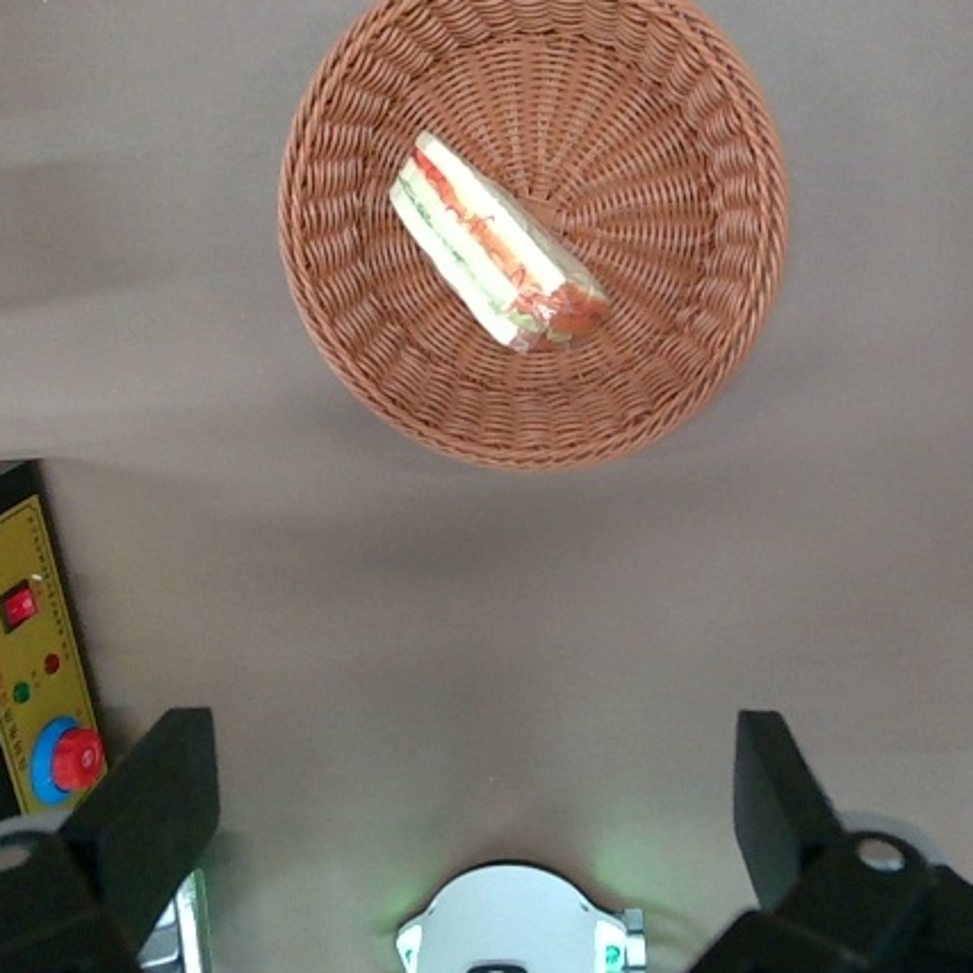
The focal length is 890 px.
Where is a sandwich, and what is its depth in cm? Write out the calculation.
Pixel: (495, 244)
Edge pixels: (451, 289), (523, 213)
Apparent span = sqrt((523 - 451)^2 + (289 - 213)^2) = 105 px
Real span ≈ 5.6 cm
Distance = focal length * real span / apparent span = 890 * 5.6 / 105 = 47.5 cm
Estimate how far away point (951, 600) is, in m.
0.624
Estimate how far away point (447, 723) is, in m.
0.671
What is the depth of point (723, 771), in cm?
67.4
